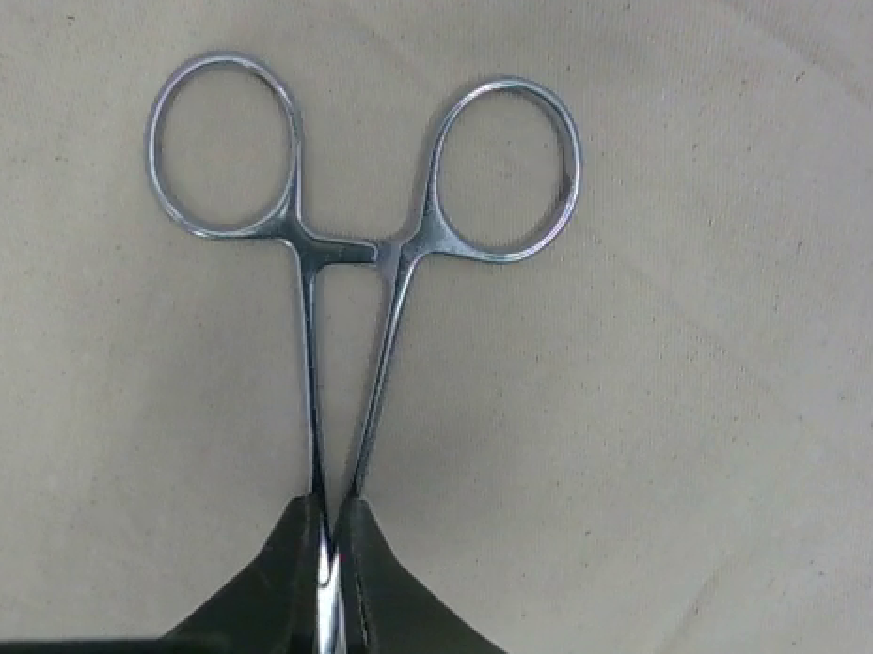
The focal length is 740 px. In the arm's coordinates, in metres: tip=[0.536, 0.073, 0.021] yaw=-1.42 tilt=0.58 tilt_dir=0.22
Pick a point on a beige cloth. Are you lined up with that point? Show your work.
Beige cloth: pixel (12, 395)
Where the gripper would land: (333, 509)
Gap right in the picture ≈ -0.063 m
Gap up in the picture ≈ 0.025 m
Picture right, in the arm's axes = (cos(yaw), sin(yaw)) = (cos(-1.42), sin(-1.42)) = (0.150, -0.989)
Picture up, in the arm's axes = (-sin(yaw), cos(yaw)) = (0.989, 0.150)
Move = gap right × picture right + gap up × picture up = -0.063 × (0.150, -0.989) + 0.025 × (0.989, 0.150) = (0.015, 0.066) m
Target = tip + move = (0.536, 0.073) + (0.015, 0.066) = (0.551, 0.139) m
Length of the move = √(0.015² + 0.066²) = 0.068 m
Lined up (within 0.02 m)? 0.068 ≥ 0.02, so no
